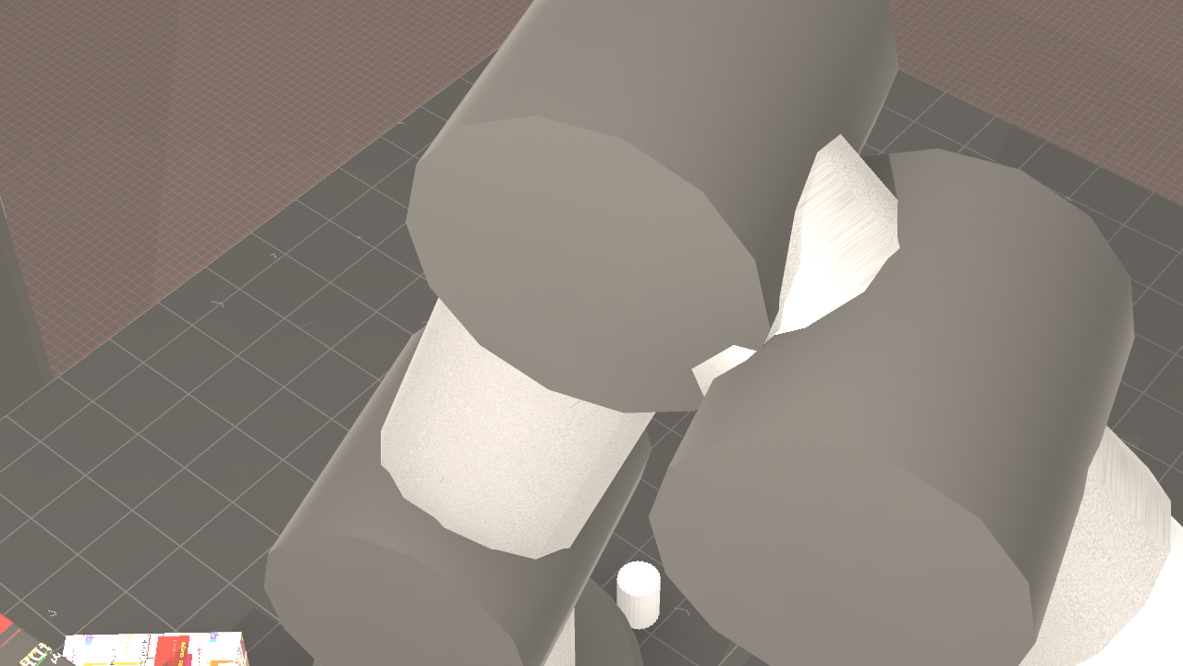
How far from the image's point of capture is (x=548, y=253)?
514 mm

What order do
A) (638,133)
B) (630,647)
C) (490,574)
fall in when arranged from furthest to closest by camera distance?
(630,647) → (490,574) → (638,133)

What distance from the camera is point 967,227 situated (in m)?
0.517

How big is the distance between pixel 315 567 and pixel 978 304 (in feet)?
0.890

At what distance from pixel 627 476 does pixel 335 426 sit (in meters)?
0.244

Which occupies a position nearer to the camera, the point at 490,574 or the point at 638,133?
the point at 638,133

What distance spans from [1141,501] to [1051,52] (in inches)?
77.49

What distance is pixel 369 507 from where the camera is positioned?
65.7 centimetres

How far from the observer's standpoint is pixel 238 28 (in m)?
2.461

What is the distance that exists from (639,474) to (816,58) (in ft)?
0.816

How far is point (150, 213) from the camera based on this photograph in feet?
7.338

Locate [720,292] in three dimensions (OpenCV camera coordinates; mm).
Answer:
(32, -10, 498)

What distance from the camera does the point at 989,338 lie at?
0.495 metres

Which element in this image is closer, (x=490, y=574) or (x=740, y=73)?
(x=740, y=73)

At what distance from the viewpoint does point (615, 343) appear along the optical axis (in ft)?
1.732

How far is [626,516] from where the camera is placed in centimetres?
88.9

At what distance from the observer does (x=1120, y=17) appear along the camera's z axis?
246.7cm

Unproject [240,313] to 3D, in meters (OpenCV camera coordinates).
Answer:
(-0.172, -0.010, 0.976)

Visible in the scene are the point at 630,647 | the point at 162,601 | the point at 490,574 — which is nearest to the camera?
the point at 490,574

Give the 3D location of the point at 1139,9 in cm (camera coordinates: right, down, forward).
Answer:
(68.2, -40.2, 247.7)

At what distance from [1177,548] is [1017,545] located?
9.8 centimetres

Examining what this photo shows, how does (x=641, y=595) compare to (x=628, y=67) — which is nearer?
(x=628, y=67)

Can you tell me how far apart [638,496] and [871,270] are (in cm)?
40.4
